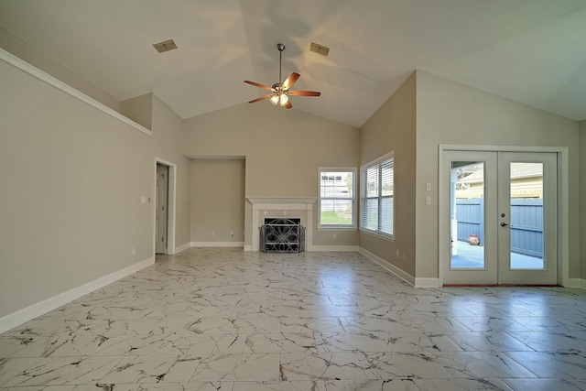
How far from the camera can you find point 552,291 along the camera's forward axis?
347 cm

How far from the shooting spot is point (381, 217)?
5.15 metres

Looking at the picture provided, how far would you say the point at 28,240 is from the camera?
2.54 metres

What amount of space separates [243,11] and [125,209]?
11.5 feet

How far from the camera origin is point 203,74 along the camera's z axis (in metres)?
4.72

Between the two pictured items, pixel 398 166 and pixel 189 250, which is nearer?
pixel 398 166

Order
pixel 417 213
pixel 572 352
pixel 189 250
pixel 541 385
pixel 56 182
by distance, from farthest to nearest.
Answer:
pixel 189 250, pixel 417 213, pixel 56 182, pixel 572 352, pixel 541 385

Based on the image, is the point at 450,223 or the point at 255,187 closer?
the point at 450,223

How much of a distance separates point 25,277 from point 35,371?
1.21 m

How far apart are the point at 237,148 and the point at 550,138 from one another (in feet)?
19.2

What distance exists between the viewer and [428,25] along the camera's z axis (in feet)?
9.32

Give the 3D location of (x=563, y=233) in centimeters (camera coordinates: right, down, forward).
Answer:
(395, 56, 368)

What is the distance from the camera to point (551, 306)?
2.97 m

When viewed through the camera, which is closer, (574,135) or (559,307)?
(559,307)

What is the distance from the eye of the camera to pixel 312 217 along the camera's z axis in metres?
6.45

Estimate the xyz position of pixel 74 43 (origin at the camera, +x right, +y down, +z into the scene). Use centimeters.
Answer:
(-288, -201, 333)

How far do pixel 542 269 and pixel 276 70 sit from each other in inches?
215

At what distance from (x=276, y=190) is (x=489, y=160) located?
4275mm

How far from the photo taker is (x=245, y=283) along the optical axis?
3746 millimetres

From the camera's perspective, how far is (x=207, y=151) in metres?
6.34

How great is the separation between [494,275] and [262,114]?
5.62 meters

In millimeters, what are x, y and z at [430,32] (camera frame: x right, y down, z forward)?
(1599, -1891, 2926)

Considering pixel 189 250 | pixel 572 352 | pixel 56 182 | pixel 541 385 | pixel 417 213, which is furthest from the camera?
pixel 189 250
